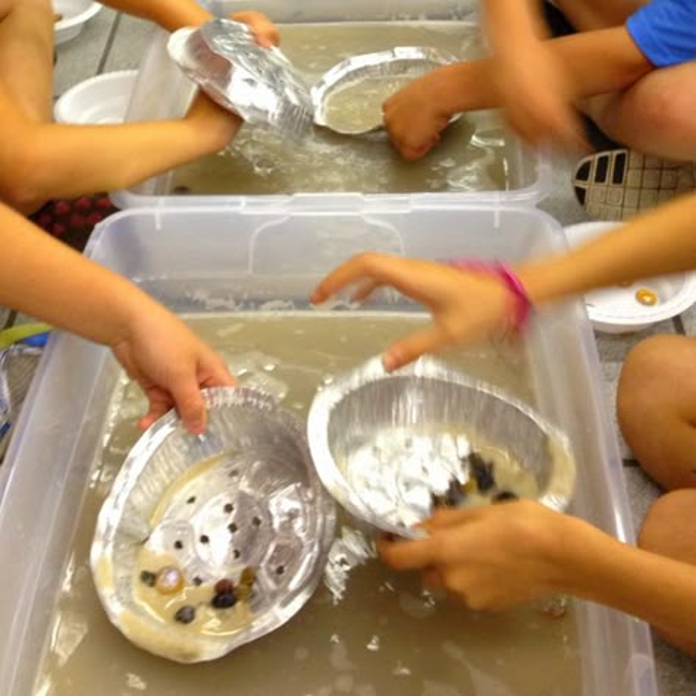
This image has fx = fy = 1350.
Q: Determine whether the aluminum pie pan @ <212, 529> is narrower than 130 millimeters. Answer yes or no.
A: No
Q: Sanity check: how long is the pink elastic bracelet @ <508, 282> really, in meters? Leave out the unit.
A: 0.061
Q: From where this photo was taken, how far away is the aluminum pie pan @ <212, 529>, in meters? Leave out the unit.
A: 0.993
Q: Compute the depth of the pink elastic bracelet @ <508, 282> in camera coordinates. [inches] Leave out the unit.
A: 35.6
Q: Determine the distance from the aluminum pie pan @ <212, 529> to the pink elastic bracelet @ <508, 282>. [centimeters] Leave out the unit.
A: 28.7
